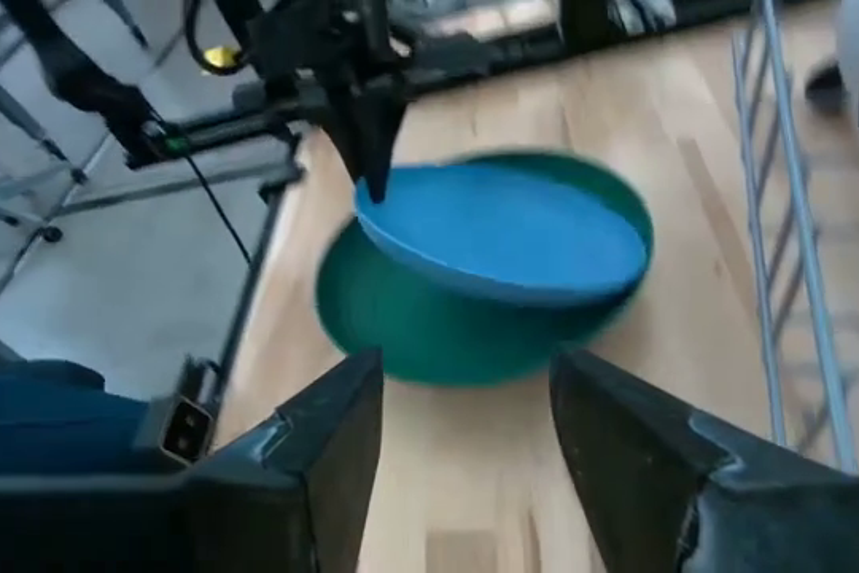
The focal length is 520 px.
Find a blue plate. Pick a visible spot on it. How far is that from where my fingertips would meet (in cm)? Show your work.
Where the fingertips would meet: pixel (470, 375), depth ≈ 10.9 cm
Blue plate: pixel (508, 236), depth ≈ 39.7 cm
Ahead = object depth - fingertip depth = 39.7 - 10.9 = 28.8 cm
Right of the fingertips ≈ 5.7 cm
Down from the fingertips ≈ -5.7 cm
Total distance = √(ahead² + right² + down²) = √(28.8² + 5.7² + (-5.7)²) = 29.9 cm
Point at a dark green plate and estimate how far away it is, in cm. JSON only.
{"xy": [458, 341], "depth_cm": 38.3}
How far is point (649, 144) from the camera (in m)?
0.47
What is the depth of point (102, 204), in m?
2.21
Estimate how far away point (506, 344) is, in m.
0.37
